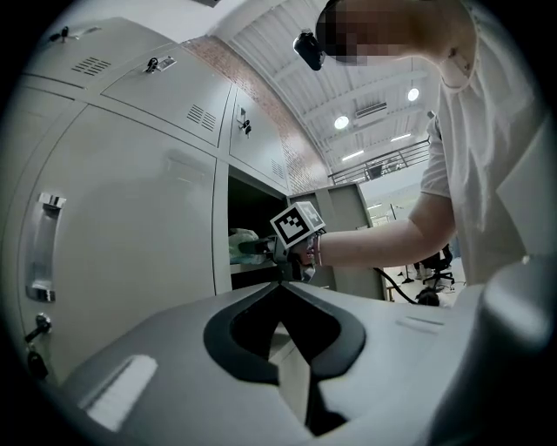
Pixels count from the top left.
So how far away from us is the bag at pixel (236,246) in this picture (millimetres)? Tell me briefly.
Around 325 millimetres.
So how far away from us is the spot at pixel (365,249) in this picture (millimetres)? Tell me briefly.
Around 217 millimetres.
So how far away from us is the spot at pixel (242,138) in this picture (millimetres)? Tell me briefly.
Around 330 millimetres.
So how far away from us is the spot at pixel (241,136) in this picture (millimetres)? Tell me briefly.
Around 329 millimetres.
